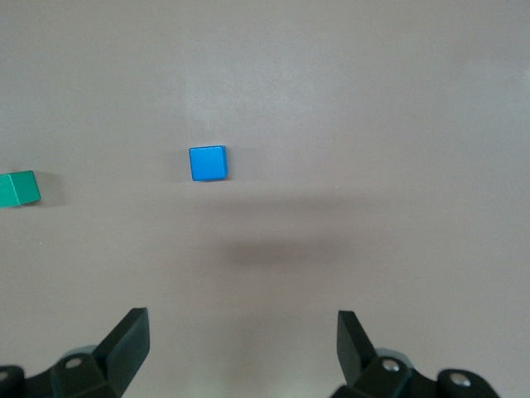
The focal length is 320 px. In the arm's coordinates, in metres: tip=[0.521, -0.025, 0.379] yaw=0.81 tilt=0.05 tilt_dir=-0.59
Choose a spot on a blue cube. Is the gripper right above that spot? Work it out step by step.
Blue cube: at (208, 163)
Spot straight below the gripper: (256, 199)
Offset right in the picture ~ -0.072 m
Offset up in the picture ~ 0.063 m
Picture right, in the arm's axes = (cos(yaw), sin(yaw)) = (cos(0.81), sin(0.81)) = (0.689, 0.724)
Picture up, in the arm's axes = (-sin(yaw), cos(yaw)) = (-0.724, 0.689)
Move = offset right * picture right + offset up * picture up = -0.072 * (0.689, 0.724) + 0.063 * (-0.724, 0.689) = (-0.095, -0.009) m
Goal = tip + move = (0.521, -0.025) + (-0.095, -0.009) = (0.426, -0.034) m
Length of the move = sqrt((-0.095)**2 + (-0.009)**2) = 0.095 m
Lined up (within 0.02 m)? 0.095 >= 0.02, so no
